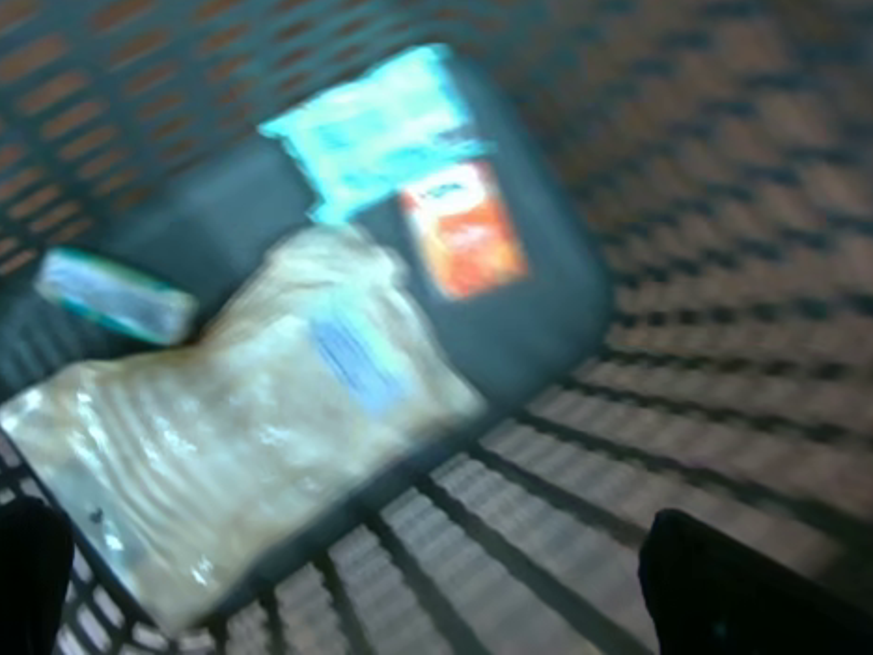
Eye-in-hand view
Is the teal packet at (101, 290) lost if only the right half of the frame is kept? Answer: yes
To close up the packing gap between the gripper and the teal packet at (101, 290), which direction should the teal packet at (101, 290) be pushed, as seen from the camera, right or left? Answer: right
